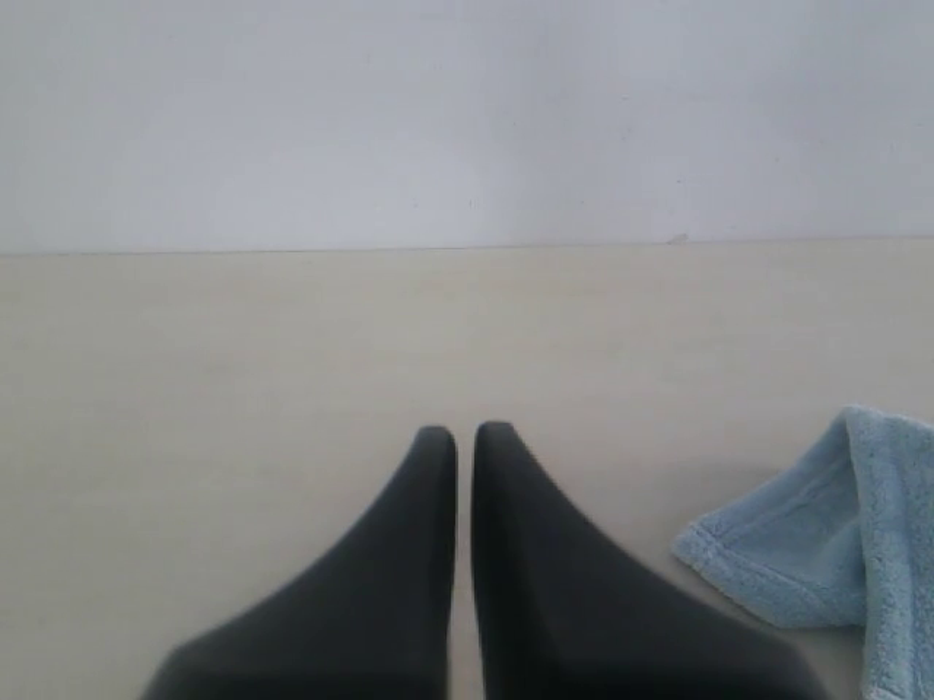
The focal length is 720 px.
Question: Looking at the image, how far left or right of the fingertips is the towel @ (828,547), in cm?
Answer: 18.4 cm to the right, roughly.

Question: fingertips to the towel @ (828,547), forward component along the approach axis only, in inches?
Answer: 8.1 in ahead.

